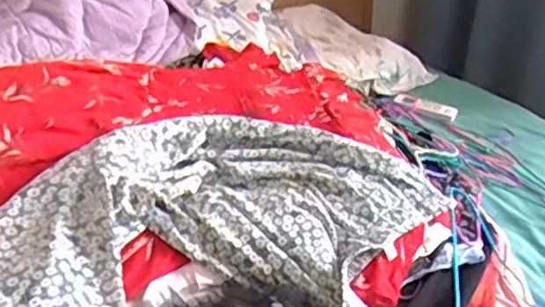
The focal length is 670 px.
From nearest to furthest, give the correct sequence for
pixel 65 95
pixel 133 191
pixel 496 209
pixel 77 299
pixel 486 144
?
pixel 77 299 < pixel 133 191 < pixel 65 95 < pixel 496 209 < pixel 486 144

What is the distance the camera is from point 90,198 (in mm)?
823

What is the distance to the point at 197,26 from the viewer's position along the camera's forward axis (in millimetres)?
1195

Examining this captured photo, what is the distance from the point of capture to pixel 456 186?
1.052m

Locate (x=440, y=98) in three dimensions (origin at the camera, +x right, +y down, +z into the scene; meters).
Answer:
(0.384, -0.126, 1.485)

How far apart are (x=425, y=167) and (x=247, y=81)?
326 mm

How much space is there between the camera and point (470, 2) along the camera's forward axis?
2002mm

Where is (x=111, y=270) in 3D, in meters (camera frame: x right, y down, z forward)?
(-0.178, 0.129, 0.769)

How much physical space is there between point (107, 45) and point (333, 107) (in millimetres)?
381

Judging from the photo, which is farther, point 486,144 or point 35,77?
point 486,144

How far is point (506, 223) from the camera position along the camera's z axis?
3.352 feet

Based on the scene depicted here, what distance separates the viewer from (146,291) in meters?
0.762

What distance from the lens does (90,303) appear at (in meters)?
0.740

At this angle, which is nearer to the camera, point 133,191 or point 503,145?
point 133,191

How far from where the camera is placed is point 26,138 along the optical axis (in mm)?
910

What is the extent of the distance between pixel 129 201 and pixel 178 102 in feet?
0.900

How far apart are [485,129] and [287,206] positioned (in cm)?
60.1

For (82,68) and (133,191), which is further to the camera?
(82,68)

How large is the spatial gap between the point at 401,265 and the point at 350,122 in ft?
0.956

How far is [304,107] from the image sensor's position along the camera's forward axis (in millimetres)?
1085

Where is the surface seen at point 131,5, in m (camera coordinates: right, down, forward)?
(-0.233, -0.246, 1.128)

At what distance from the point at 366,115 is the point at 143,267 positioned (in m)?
0.473

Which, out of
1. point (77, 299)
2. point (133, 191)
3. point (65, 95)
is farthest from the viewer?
point (65, 95)
